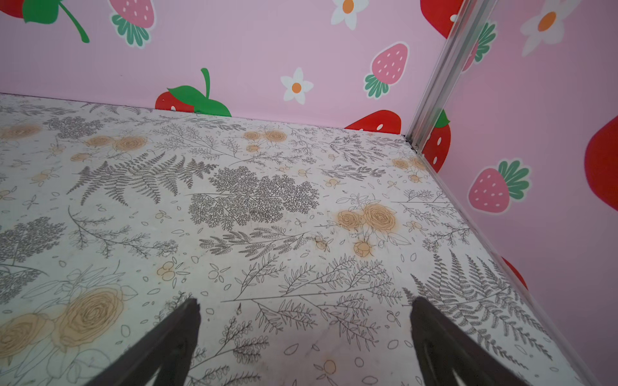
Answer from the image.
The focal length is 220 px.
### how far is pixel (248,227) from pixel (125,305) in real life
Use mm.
About 114 mm apart.

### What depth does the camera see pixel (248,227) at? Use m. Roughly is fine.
I'd estimate 0.24 m.

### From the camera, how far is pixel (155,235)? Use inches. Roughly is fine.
I'd say 8 in.

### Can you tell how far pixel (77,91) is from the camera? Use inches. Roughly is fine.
16 in from the camera.

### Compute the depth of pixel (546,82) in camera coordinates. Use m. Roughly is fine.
0.26 m or so.

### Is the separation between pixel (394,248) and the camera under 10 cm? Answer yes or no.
No.

